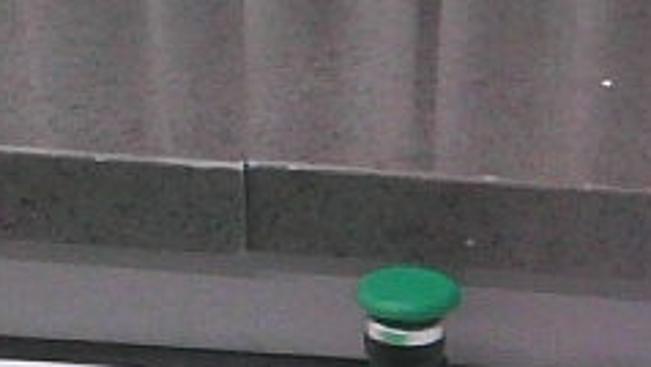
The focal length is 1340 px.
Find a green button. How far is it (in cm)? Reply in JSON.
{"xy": [400, 294], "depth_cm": 47.2}
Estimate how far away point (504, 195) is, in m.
0.529
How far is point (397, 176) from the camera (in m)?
0.529
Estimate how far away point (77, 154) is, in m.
0.529
